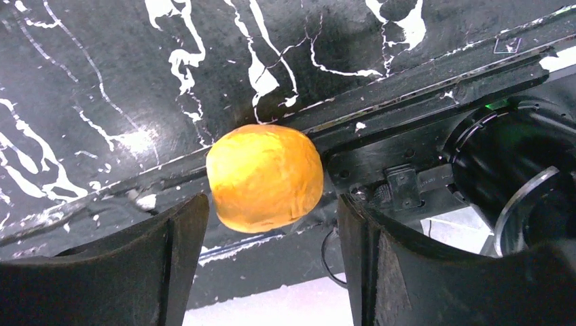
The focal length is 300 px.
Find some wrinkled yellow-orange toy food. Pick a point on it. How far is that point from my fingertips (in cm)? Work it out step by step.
Where the fingertips would meet: at (272, 200), depth ≈ 14.9 cm
Wrinkled yellow-orange toy food: at (263, 159), depth ≈ 13.9 cm
Forward = object depth - fingertip depth = 13.9 - 14.9 = -1.0 cm
Right of the fingertips ≈ -0.4 cm
Down from the fingertips ≈ -2.0 cm
Distance = sqrt(forward^2 + right^2 + down^2) = sqrt((-1.0)^2 + (-0.4)^2 + (-2.0)^2) = 2.3 cm
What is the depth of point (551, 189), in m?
0.097
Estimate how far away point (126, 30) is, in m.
0.149
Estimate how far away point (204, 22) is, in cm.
14.7
